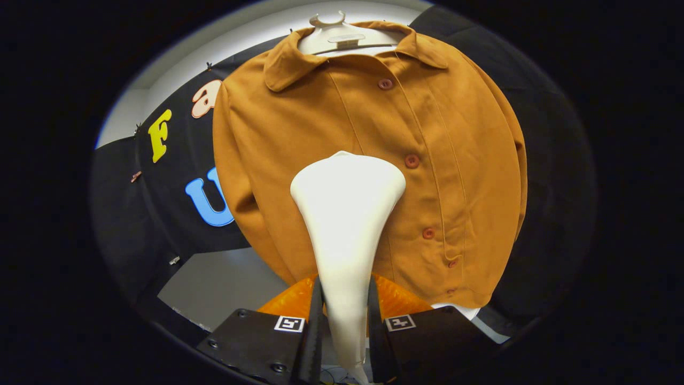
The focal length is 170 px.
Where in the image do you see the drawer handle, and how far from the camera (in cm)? No drawer handle visible
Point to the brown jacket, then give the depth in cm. (454, 160), 17.6 centimeters
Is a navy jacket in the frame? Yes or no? No
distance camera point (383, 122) 16.9 centimeters
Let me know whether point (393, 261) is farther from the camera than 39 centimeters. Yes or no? No
